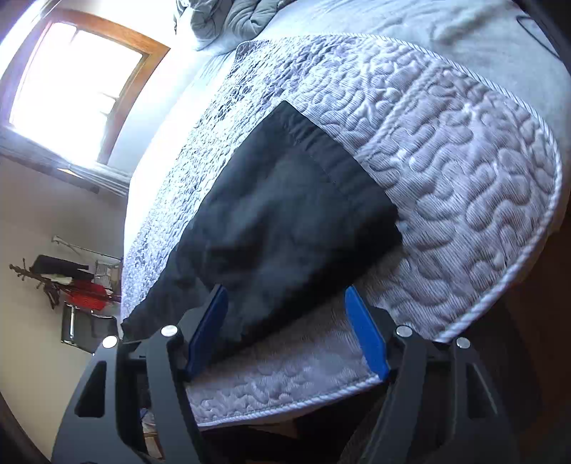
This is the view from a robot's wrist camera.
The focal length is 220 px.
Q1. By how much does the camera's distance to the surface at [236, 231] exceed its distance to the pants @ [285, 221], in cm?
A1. about 4.3 cm

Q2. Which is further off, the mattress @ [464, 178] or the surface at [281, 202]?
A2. the surface at [281, 202]

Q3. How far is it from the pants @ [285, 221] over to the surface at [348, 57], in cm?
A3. about 25.1 cm

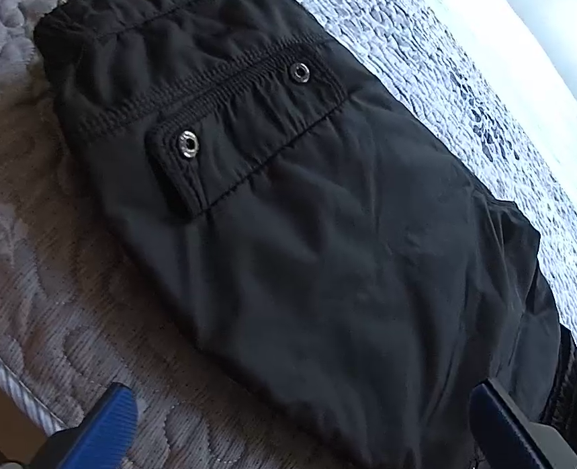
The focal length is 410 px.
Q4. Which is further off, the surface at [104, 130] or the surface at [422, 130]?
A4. the surface at [422, 130]

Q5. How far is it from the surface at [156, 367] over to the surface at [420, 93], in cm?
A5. about 38.7 cm

